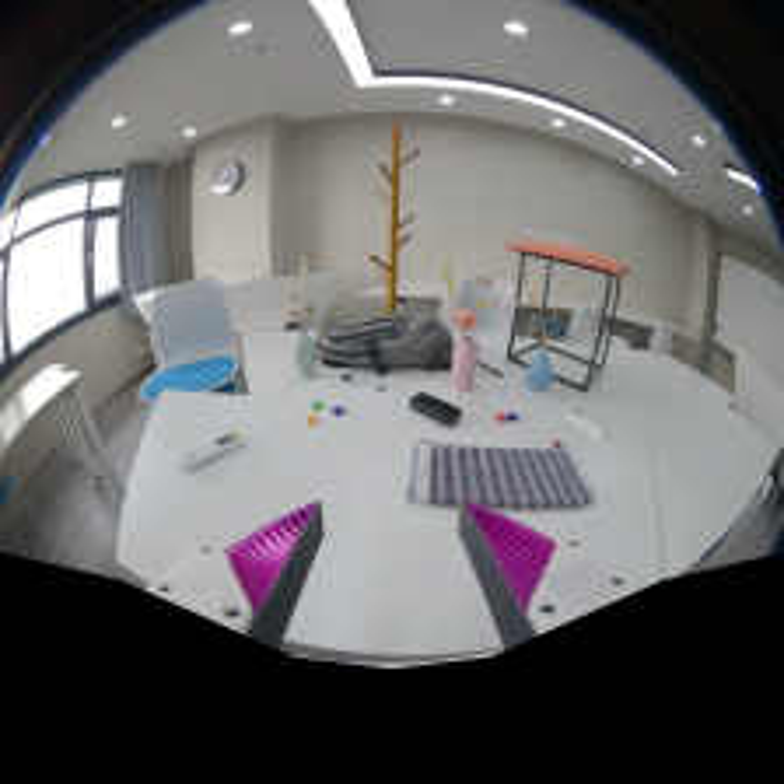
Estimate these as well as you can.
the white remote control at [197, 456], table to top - 2.8 cm
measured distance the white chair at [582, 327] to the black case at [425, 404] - 233.5 cm
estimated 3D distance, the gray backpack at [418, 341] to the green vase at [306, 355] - 35.4 cm
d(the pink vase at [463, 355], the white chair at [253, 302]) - 144.7 cm
